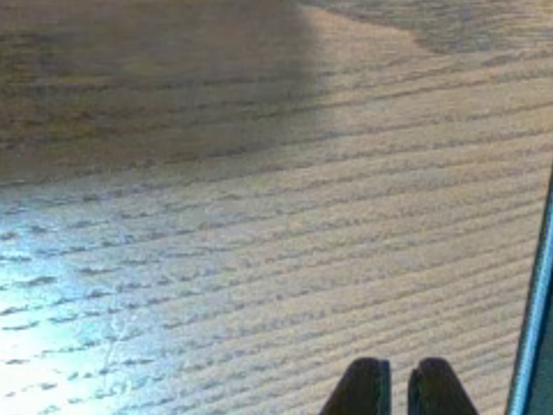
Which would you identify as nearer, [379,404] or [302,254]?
[379,404]

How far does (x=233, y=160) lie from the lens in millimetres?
112

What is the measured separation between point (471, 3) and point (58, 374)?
8.5 centimetres

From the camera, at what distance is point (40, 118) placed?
97 millimetres

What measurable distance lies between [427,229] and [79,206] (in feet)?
0.210

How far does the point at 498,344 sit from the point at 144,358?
0.082m

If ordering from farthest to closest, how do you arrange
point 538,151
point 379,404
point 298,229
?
point 538,151 → point 298,229 → point 379,404

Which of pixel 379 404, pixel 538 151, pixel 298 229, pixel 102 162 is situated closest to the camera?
pixel 379 404

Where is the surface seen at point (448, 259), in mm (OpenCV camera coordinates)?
(34, 10, 144)

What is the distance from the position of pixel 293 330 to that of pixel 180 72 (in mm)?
52

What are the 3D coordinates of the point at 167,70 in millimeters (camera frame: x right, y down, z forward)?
(-14, -18, 101)

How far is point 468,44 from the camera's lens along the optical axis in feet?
0.407

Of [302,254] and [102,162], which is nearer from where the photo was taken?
[102,162]

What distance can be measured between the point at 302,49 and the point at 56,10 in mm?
35

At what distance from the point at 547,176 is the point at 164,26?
0.088 m

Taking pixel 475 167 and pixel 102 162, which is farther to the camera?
pixel 475 167

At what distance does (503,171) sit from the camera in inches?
5.59

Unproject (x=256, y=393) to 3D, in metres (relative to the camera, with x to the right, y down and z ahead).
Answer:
(-0.003, 0.031, 0.134)

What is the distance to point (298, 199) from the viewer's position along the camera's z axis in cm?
12.1

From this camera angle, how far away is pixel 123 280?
0.112 metres

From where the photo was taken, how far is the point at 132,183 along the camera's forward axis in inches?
4.17

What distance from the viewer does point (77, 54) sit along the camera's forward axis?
9.5cm

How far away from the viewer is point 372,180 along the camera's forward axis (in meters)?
0.127
